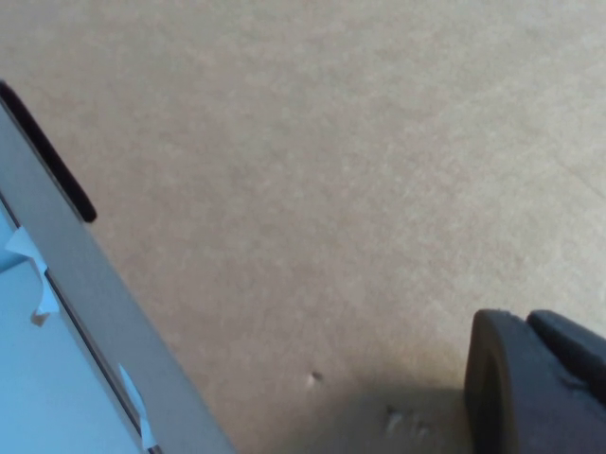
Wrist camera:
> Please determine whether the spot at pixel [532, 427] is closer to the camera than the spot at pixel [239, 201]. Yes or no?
Yes.
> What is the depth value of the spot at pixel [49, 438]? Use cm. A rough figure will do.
About 39 centimeters.
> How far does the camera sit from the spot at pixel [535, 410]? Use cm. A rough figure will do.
About 8 centimeters.
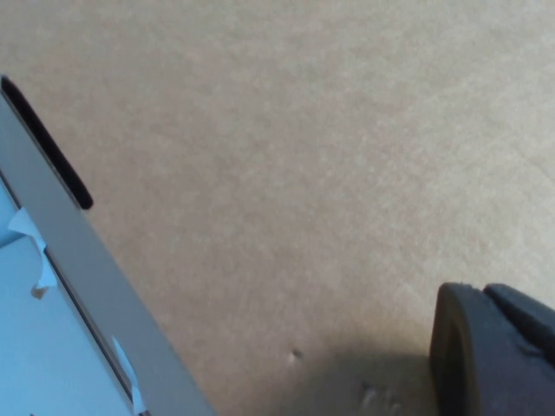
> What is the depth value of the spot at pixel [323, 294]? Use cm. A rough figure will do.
About 13 centimeters.
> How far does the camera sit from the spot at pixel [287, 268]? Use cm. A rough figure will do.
About 13 centimeters.
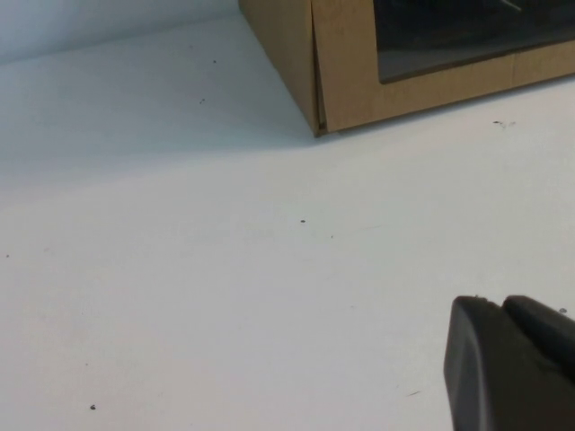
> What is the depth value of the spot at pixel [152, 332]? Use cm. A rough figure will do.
About 33 centimeters.
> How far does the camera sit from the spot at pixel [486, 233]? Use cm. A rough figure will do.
About 36 centimeters.
